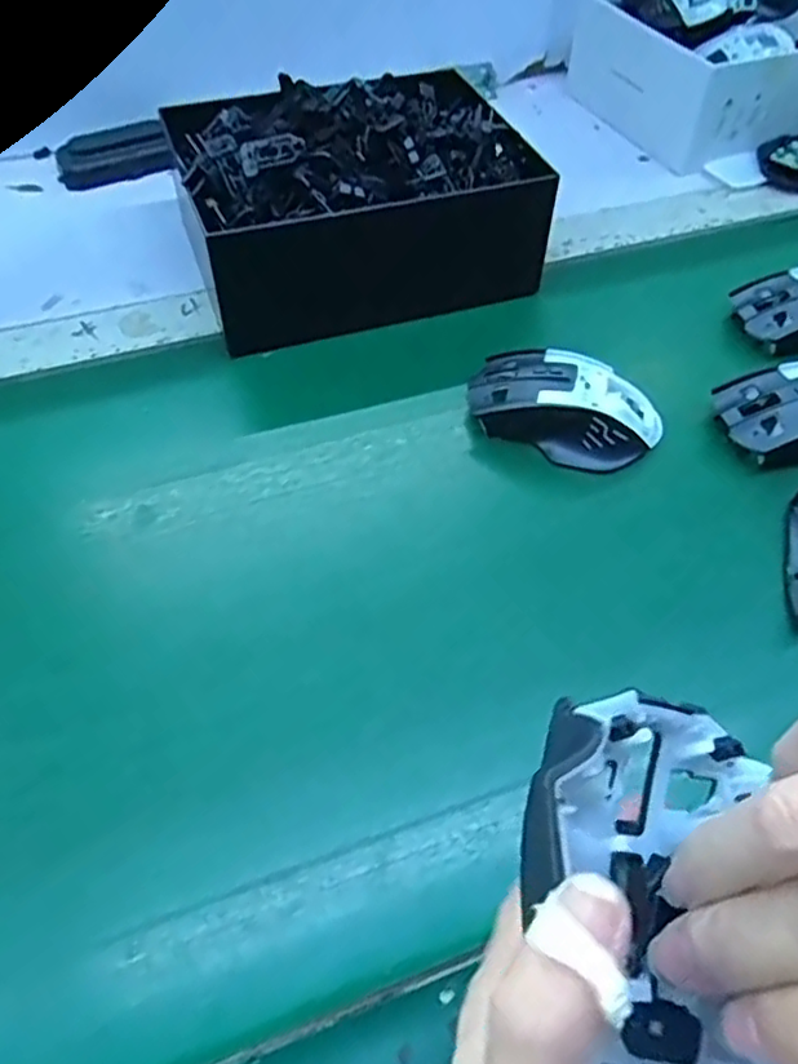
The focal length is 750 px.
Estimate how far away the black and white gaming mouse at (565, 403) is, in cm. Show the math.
Edges: (477, 371), (656, 445)
Actual size ≈ 11.6 cm
Apparent size = √((656 - 477)² + (445 - 371)²) = 194 px
Depth = focal length · actual size / apparent size = 750 · 11.6 / 194 = 44.8 cm
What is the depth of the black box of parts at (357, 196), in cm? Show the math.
Edges: (192, 243), (553, 168)
Actual size ≈ 25.7 cm
Apparent size = √((553 - 192)² + (243 - 168)²) = 369 px
Depth = focal length · actual size / apparent size = 750 · 25.7 / 369 = 52.2 cm
